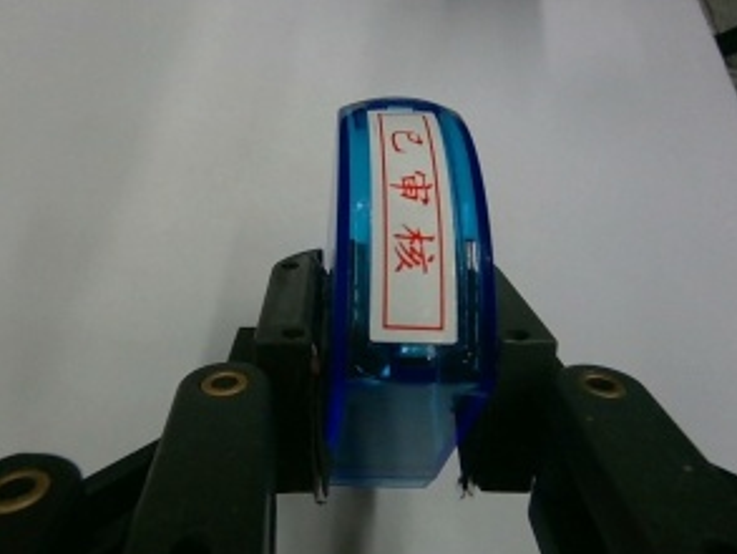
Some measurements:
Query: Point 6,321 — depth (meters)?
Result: approx. 0.129 m
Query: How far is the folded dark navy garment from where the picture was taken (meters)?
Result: not in frame
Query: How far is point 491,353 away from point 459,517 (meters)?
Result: approx. 0.066 m
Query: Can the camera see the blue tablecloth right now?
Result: no
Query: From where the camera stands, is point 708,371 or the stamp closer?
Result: the stamp
